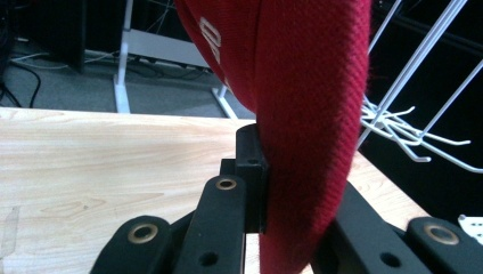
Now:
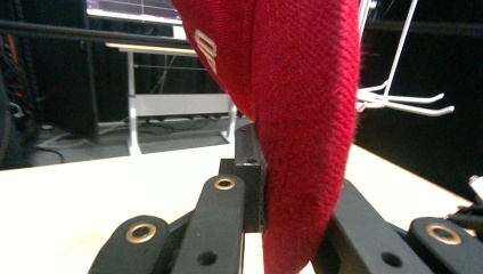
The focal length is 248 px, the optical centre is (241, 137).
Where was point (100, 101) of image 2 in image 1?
[89, 25]
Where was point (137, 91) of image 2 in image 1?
[132, 26]
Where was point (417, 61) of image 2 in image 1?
[425, 68]
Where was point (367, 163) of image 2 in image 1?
[357, 165]
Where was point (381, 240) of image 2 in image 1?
on the gripper
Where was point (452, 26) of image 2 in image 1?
[470, 43]
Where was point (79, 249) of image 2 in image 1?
[82, 214]
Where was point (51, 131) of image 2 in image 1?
[28, 46]
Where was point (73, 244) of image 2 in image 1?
[75, 208]
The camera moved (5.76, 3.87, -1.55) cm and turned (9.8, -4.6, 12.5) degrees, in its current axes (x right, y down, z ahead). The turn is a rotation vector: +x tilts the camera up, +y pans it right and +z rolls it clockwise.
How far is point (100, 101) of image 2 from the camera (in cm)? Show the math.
Match in image 1: (89, 25)
Lens distortion: small
Corrected for the turn = (89, 25) rotated by (-9.8, 4.6, -12.5) degrees = (107, 106)
Parallax in x = 107 - 100 = 7 px, too small to triangulate
Depth by eye ≈ 188.0 cm
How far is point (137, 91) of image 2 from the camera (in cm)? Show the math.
Match in image 1: (132, 26)
Lens distortion: small
Corrected for the turn = (132, 26) rotated by (-9.8, 4.6, -12.5) degrees = (145, 98)
Parallax in x = 145 - 137 = 8 px, too small to triangulate
Depth by eye ≈ 183.2 cm
